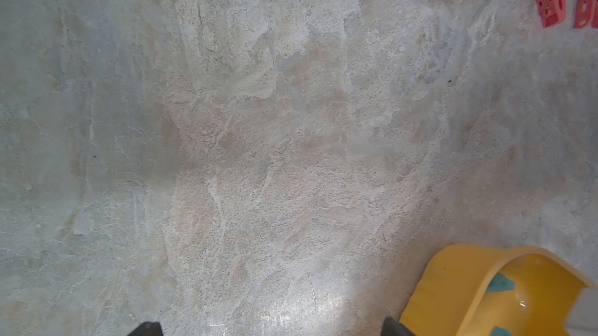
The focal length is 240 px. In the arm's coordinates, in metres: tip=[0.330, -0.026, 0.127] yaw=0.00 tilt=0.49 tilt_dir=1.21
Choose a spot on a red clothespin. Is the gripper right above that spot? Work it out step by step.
Red clothespin: pixel (552, 5)
Spot straight below the gripper: (251, 251)
Gap right in the picture ~ 0.305 m
Gap up in the picture ~ 0.222 m
Picture right, in the arm's axes = (cos(yaw), sin(yaw)) = (cos(0.00), sin(0.00)) = (1.000, 0.000)
Picture up, in the arm's axes = (-sin(yaw), cos(yaw)) = (0.000, 1.000)
Move = gap right * picture right + gap up * picture up = 0.305 * (1.000, 0.000) + 0.222 * (0.000, 1.000) = (0.305, 0.222) m
New position = tip + move = (0.330, -0.026) + (0.305, 0.222) = (0.635, 0.196) m
Length of the move = sqrt(0.305**2 + 0.222**2) = 0.377 m
Lined up (within 0.02 m)? 0.377 >= 0.02, so no
